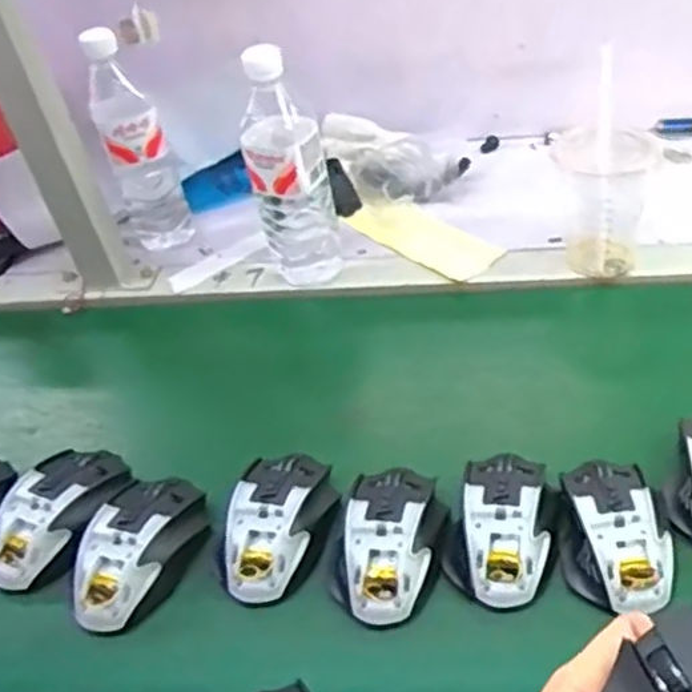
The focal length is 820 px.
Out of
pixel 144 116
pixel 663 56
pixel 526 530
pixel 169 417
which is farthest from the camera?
pixel 663 56

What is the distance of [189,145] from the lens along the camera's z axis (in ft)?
3.195

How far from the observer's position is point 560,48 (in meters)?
0.918

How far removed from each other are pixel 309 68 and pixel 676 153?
450mm

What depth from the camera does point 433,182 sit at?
0.892 metres

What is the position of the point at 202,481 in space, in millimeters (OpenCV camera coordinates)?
(-118, 113, 710)

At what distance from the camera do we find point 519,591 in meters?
0.530

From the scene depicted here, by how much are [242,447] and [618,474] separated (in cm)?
32.1

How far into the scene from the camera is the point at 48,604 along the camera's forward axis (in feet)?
1.968

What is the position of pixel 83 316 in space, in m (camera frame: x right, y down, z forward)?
(-0.260, -0.031, 0.857)

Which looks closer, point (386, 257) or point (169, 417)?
point (169, 417)

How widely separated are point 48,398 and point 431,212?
0.425 meters

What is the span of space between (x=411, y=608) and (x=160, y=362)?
0.360 meters

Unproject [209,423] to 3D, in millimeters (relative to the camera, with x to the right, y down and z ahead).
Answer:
(-117, 67, 738)

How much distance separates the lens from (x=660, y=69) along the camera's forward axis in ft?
3.006

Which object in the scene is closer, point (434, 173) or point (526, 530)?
point (526, 530)

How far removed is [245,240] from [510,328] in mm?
321

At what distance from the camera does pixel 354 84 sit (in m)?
0.985

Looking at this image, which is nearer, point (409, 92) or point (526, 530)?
point (526, 530)

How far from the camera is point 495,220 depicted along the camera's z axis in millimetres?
885

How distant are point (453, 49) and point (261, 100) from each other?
0.308m

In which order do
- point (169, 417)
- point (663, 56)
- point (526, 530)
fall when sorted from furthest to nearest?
point (663, 56) → point (169, 417) → point (526, 530)

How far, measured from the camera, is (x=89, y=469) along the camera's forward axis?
65.8 centimetres
